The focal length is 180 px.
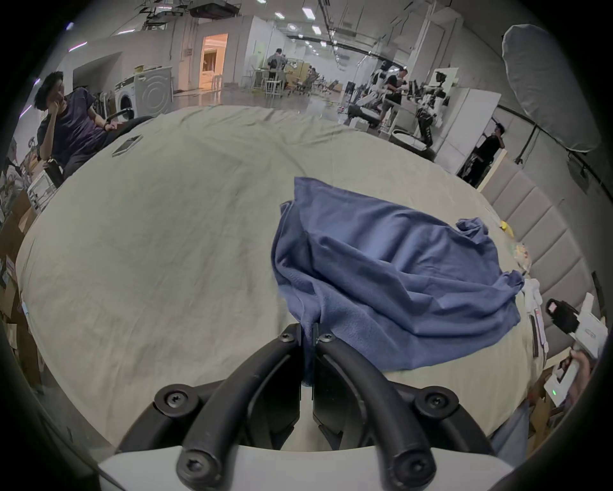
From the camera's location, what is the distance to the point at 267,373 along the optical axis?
2.42 inches

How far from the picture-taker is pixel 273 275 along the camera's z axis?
0.668ft

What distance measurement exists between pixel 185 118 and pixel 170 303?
77.3 centimetres

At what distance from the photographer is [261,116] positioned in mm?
601

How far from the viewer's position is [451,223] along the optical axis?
1.320 ft

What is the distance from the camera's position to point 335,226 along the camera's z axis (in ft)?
0.876

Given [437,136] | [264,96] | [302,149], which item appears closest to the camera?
[302,149]

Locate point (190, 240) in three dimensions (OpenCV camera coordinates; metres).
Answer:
(-0.150, -0.007, 0.204)

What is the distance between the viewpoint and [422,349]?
17.1 cm

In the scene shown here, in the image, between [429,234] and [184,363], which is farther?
[429,234]

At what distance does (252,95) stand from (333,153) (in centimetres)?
516.2

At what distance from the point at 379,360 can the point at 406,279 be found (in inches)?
4.56

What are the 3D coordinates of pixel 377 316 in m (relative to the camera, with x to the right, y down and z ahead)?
(0.081, 0.080, 0.187)

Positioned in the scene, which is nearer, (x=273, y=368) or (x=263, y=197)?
(x=273, y=368)

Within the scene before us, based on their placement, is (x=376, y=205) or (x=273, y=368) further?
(x=376, y=205)

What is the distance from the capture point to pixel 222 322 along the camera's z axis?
15.8 centimetres

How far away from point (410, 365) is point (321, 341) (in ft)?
0.531

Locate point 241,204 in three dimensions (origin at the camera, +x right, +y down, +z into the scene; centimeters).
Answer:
(-9.9, -6.4, 26.2)

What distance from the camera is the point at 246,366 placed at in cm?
6.2

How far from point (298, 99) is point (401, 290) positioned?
544.9 centimetres

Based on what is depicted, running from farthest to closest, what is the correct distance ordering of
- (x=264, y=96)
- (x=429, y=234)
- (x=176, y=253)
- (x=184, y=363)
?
(x=264, y=96) → (x=429, y=234) → (x=176, y=253) → (x=184, y=363)

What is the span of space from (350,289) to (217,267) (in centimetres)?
15.2

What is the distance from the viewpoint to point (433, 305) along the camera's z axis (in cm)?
20.2
